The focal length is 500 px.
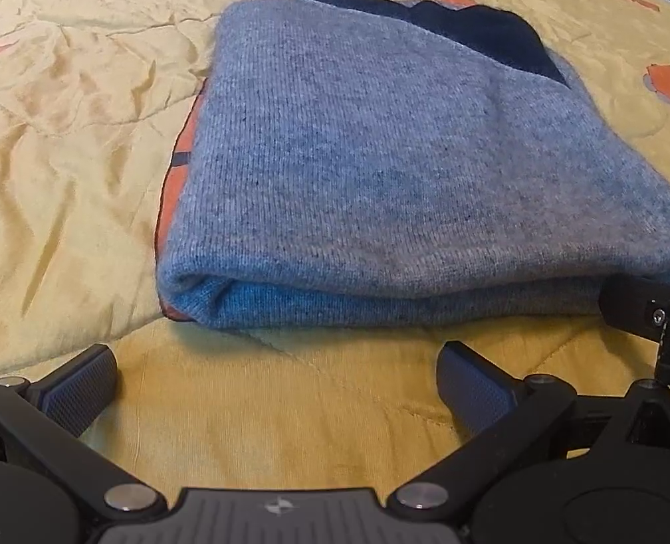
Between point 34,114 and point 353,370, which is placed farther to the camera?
point 34,114

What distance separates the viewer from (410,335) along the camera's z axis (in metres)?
0.158

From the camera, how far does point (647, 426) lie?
0.273 feet

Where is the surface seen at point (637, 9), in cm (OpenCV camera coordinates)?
(44.2, -35.2, 53.4)

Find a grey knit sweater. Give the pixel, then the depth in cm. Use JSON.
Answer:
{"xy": [417, 162], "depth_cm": 17.8}

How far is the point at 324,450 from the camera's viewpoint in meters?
0.131

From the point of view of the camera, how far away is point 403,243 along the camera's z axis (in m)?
0.159

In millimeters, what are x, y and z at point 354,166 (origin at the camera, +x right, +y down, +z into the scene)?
(7, -37, 171)

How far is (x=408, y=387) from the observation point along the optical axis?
5.75 inches

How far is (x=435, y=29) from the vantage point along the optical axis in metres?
0.266

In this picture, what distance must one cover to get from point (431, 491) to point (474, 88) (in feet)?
0.611

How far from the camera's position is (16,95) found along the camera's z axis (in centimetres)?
23.7

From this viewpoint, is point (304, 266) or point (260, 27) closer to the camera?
point (304, 266)

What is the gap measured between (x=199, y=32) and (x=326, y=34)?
145mm

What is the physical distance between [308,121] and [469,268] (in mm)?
77

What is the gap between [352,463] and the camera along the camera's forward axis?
129 mm

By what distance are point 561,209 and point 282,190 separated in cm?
10.3

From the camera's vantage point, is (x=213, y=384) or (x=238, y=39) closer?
(x=213, y=384)
